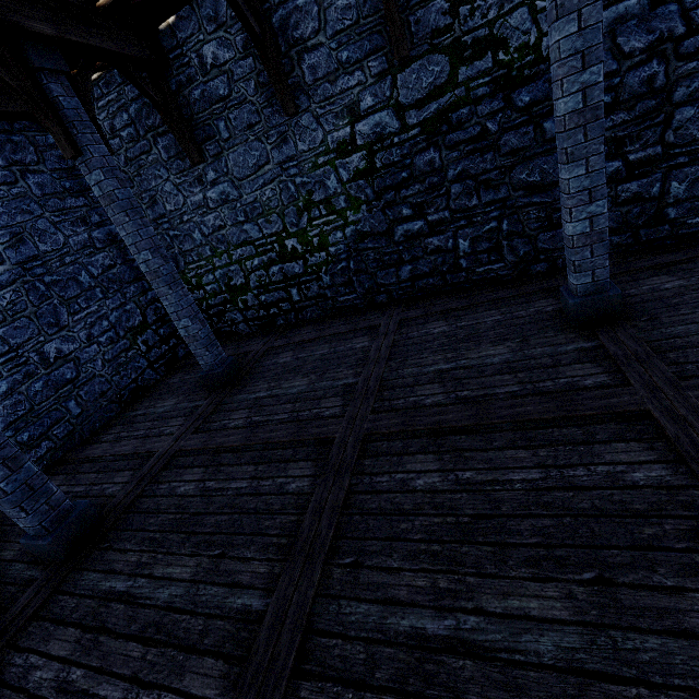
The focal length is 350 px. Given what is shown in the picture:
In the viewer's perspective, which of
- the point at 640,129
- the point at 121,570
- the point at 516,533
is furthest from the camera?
the point at 640,129

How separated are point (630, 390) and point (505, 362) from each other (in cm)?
131

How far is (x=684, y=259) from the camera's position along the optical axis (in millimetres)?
4906

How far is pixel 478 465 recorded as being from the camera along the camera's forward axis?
3.13m

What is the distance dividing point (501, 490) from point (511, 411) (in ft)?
3.10

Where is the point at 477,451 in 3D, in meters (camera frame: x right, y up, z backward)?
(1.20, -0.96, -3.27)

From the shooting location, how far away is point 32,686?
9.12 feet

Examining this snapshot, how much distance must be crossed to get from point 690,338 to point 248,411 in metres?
5.55

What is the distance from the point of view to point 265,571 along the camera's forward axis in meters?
2.95

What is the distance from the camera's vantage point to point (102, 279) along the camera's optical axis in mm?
7629

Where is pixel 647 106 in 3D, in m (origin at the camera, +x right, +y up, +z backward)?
(4.12, 3.37, -4.84)

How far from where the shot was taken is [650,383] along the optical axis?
322 centimetres

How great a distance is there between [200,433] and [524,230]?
6.26 m

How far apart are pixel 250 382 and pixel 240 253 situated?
335 centimetres

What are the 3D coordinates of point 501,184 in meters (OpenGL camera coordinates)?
(2.53, 2.75, -5.81)

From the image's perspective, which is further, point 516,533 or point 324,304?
point 324,304

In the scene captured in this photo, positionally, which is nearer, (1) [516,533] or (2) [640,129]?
(1) [516,533]

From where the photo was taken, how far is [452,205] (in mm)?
6250

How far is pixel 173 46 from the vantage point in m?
6.30

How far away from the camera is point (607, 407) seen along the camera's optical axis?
3.15 meters

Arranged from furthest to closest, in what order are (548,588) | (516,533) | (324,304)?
(324,304), (516,533), (548,588)

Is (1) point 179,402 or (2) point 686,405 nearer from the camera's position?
(2) point 686,405

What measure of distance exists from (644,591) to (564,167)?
12.5 feet
